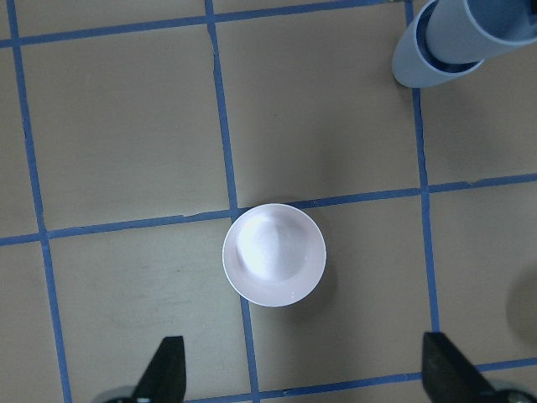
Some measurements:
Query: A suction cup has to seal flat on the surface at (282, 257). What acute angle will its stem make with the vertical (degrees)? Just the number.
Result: 2
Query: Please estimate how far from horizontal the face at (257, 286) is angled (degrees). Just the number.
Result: 68
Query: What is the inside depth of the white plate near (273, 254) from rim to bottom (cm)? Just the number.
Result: 4
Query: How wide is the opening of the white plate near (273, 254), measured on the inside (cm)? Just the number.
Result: 11
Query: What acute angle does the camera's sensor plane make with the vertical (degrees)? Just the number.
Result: 87
